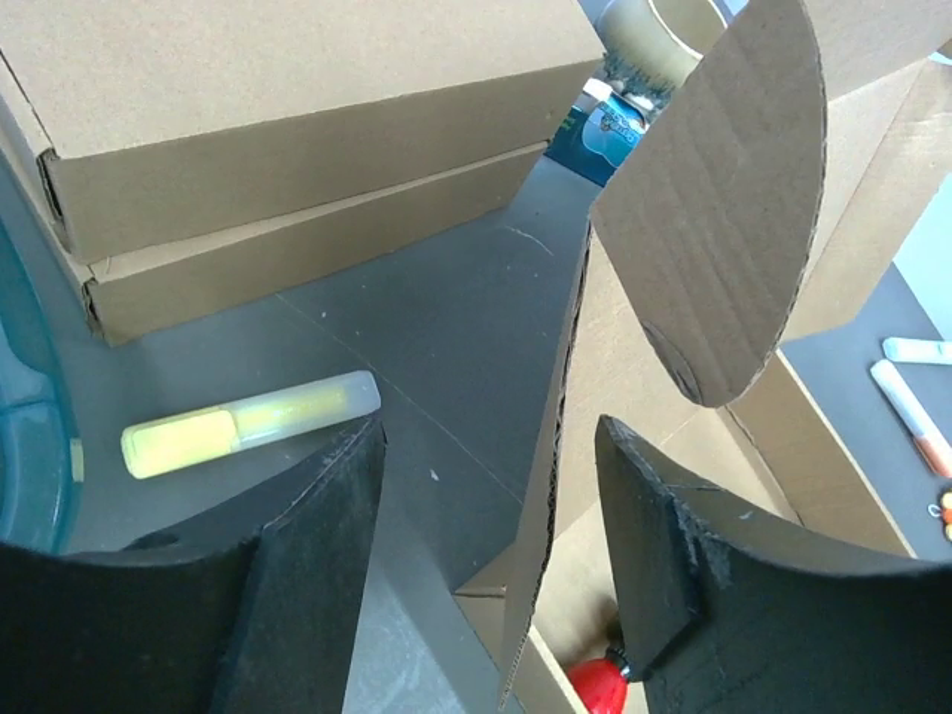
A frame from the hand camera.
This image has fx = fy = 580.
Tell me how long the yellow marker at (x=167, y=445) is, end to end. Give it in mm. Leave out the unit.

117

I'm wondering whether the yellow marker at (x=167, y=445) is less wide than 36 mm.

yes

